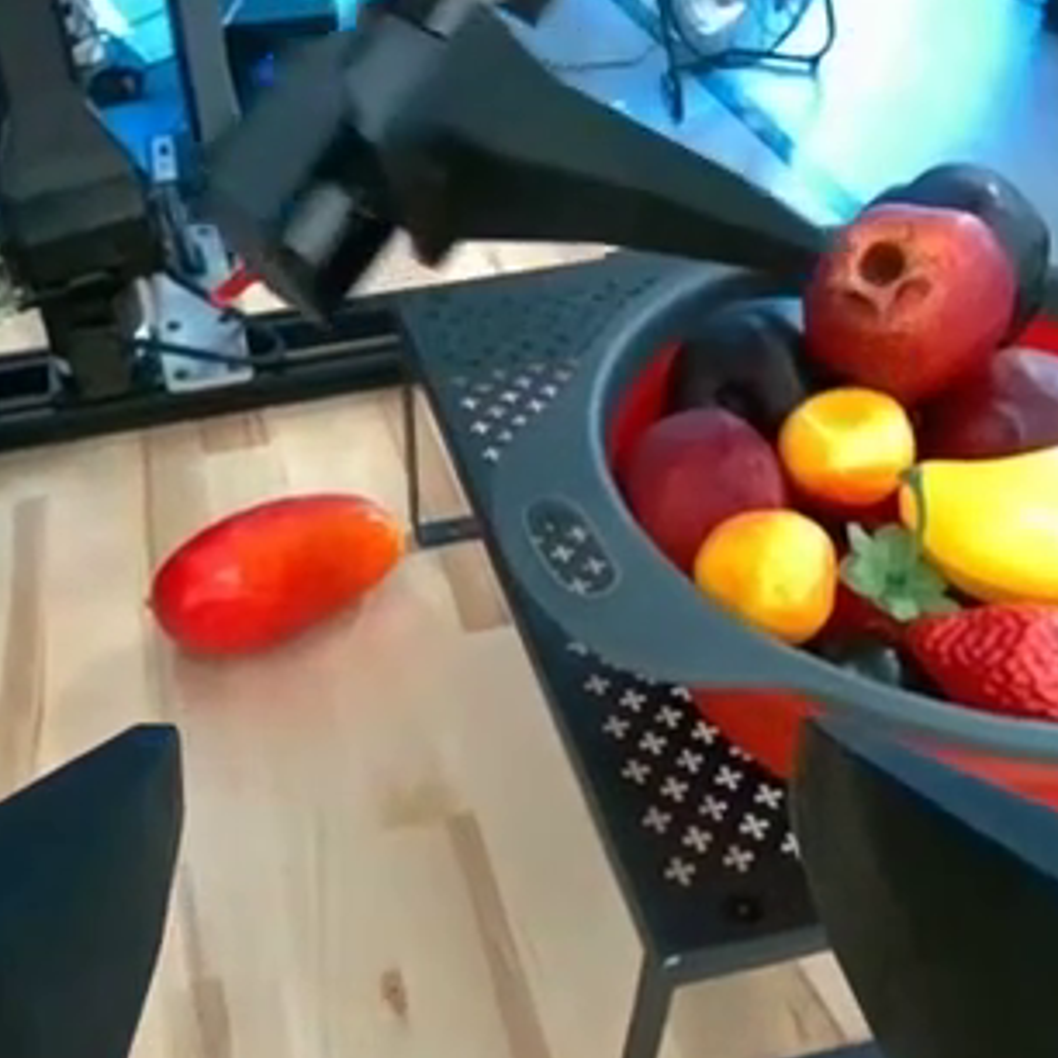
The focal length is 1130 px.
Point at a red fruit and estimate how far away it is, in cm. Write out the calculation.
Pixel: (1007, 655)
Endpoints: (997, 711), (1007, 608)
Size in pixels = sqrt((1007 - 997)^2 + (711 - 608)^2) = 103 px
Actual size: about 2.1 cm
Distance = focal length * actual size / size in pixels = 1130 * 2.1 / 103 = 23.0 cm
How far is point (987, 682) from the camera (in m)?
0.225
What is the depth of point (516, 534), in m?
0.264
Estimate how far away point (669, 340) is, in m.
0.325
